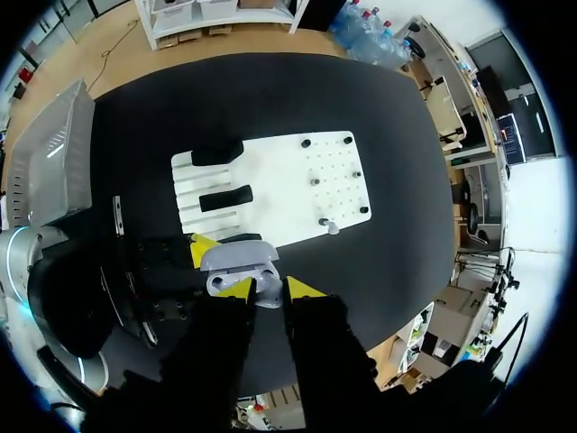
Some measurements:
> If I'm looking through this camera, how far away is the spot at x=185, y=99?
24.1 cm.
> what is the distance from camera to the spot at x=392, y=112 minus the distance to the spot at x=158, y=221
10.3 cm.
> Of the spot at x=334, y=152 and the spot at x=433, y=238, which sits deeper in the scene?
The spot at x=433, y=238.
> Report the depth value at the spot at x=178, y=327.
23.4 cm.
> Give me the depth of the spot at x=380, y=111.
32.7 cm.
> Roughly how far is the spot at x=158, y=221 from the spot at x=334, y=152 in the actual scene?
28.8 cm.
